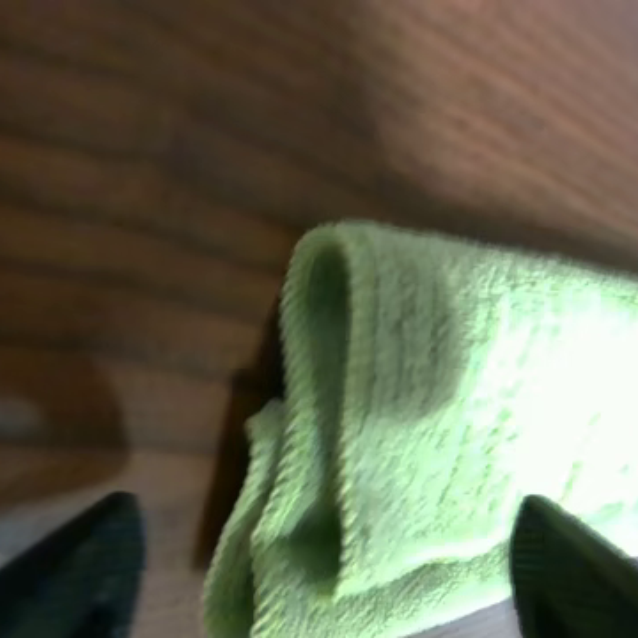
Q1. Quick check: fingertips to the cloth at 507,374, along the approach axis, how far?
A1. 3.6 cm

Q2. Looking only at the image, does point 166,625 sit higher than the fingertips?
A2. no

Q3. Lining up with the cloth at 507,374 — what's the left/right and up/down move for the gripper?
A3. right 4.1 cm, up 0.7 cm

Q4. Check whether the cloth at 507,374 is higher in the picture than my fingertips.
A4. yes

